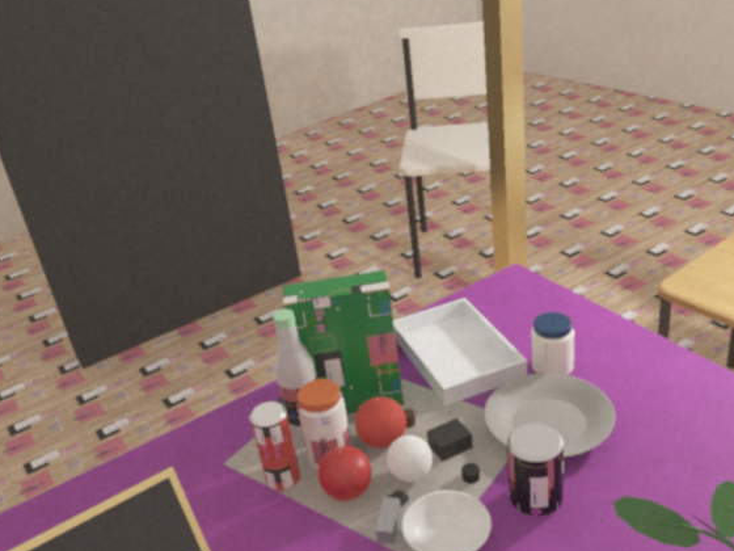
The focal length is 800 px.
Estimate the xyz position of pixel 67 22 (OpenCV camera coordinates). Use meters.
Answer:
(-0.892, -0.751, 2.390)

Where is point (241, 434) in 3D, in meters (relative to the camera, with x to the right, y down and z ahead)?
(-0.207, 0.264, 1.318)

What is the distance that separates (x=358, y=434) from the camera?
1.232m

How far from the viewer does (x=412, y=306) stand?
2.922 m

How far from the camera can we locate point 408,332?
150.6cm

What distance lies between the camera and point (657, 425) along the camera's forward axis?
121.8 centimetres

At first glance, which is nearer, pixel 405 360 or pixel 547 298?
pixel 405 360

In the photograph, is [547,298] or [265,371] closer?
[547,298]

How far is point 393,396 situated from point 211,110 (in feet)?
5.636

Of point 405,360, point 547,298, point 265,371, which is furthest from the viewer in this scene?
point 265,371

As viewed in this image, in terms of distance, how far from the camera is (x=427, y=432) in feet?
4.008

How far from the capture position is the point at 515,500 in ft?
3.598

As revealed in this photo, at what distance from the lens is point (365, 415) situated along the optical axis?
3.993 feet

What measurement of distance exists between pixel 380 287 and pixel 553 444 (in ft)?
1.131

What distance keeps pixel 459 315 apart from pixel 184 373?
1468mm

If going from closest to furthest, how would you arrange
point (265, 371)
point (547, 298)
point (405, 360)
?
point (405, 360) < point (547, 298) < point (265, 371)

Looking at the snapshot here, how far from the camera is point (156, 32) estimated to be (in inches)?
100.20

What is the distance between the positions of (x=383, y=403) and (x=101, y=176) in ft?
5.675

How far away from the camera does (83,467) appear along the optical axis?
2379mm

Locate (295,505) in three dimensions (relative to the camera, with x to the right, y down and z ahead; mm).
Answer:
(-105, 337, 1166)

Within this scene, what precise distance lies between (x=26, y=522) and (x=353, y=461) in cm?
51.2

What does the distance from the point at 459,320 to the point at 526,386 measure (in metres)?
0.247
